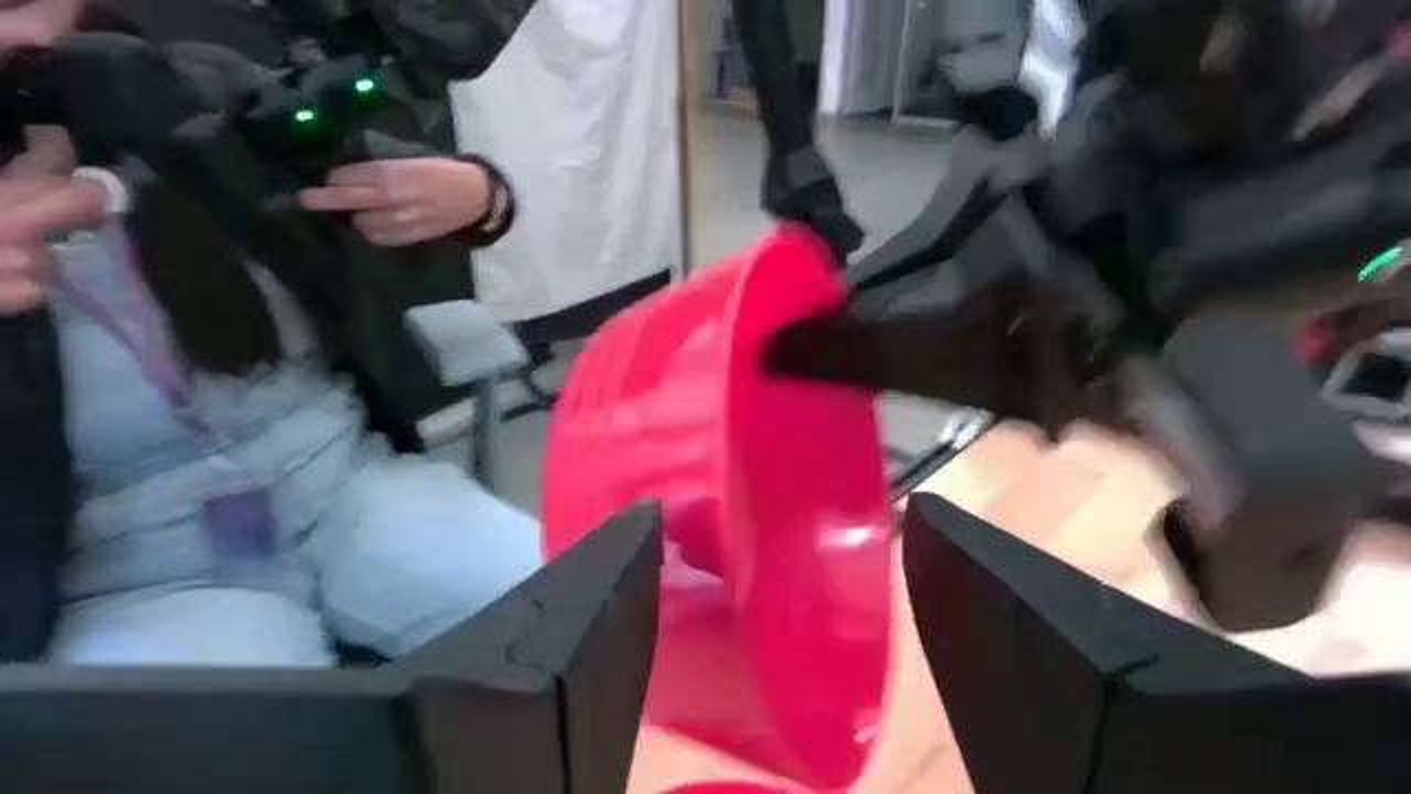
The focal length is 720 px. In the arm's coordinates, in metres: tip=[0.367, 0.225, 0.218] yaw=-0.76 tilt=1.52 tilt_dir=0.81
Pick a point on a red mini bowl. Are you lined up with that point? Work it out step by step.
Red mini bowl: pixel (715, 497)
Spot straight below the gripper: (765, 704)
Gap right in the image ≈ -0.010 m
Gap up in the image ≈ 0.012 m
Image right, in the arm's axes = (cos(yaw), sin(yaw)) = (cos(-0.76), sin(-0.76)) = (0.725, -0.689)
Image up, in the arm's axes = (-sin(yaw), cos(yaw)) = (0.689, 0.725)
Move = gap right · image right + gap up · image up = -0.010 · (0.725, -0.689) + 0.012 · (0.689, 0.725) = (0.001, 0.016) m
Target = tip + move = (0.367, 0.225) + (0.001, 0.016) = (0.368, 0.241) m
Distance to move = √(0.001² + 0.016²) = 0.016 m
Lined up (within 0.02 m)? 0.016 < 0.02, so yes
